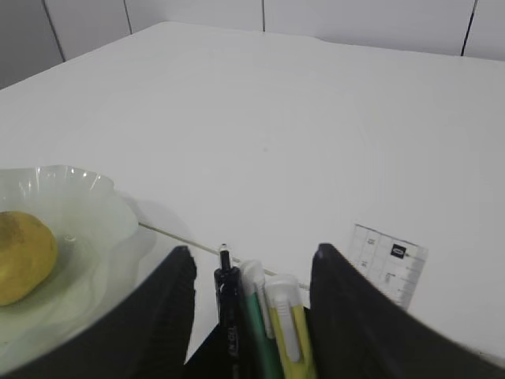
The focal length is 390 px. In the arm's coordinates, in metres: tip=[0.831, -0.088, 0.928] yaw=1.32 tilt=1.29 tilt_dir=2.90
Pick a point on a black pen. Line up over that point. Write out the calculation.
Black pen: pixel (229, 299)
Going straight down, the gripper lands at: (254, 366)
Offset right in the picture ≈ -0.010 m
Offset up in the picture ≈ 0.017 m
Picture right, in the arm's axes = (cos(yaw), sin(yaw)) = (cos(1.32), sin(1.32)) = (0.248, 0.969)
Picture up, in the arm's axes = (-sin(yaw), cos(yaw)) = (-0.969, 0.248)
Move = offset right · picture right + offset up · picture up = -0.010 · (0.248, 0.969) + 0.017 · (-0.969, 0.248) = (-0.019, -0.005) m
New position = tip + move = (0.831, -0.088) + (-0.019, -0.005) = (0.812, -0.093) m
Distance to move = √((-0.019)² + (-0.005)²) = 0.01965 m
Lined up before moving (within 0.02 m)? 0.01965 < 0.02, so yes
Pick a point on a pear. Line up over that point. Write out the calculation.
Pear: pixel (24, 256)
Going straight down, the gripper lands at: (254, 366)
Offset right in the picture ≈ -0.172 m
Offset up in the picture ≈ 0.115 m
Picture right, in the arm's axes = (cos(yaw), sin(yaw)) = (cos(1.32), sin(1.32)) = (0.248, 0.969)
Picture up, in the arm's axes = (-sin(yaw), cos(yaw)) = (-0.969, 0.248)
Move = offset right · picture right + offset up · picture up = -0.172 · (0.248, 0.969) + 0.115 · (-0.969, 0.248) = (-0.154, -0.138) m
New position = tip + move = (0.831, -0.088) + (-0.154, -0.138) = (0.677, -0.226) m
Distance to move = √((-0.154)² + (-0.138)²) = 0.207 m
Lined up before moving (within 0.02 m)? 0.207 ≥ 0.02, so no
